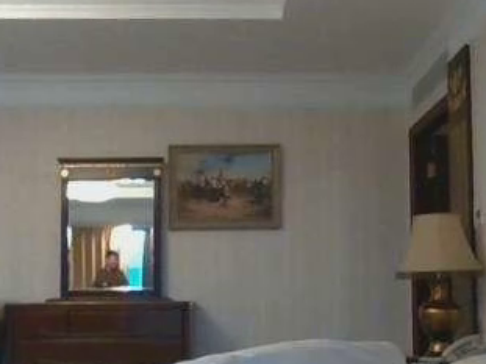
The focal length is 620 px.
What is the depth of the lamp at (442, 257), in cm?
305.8
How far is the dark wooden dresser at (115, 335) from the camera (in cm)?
380.5
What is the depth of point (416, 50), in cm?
393.7
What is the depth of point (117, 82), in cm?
433.7
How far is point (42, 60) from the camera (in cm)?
400.0
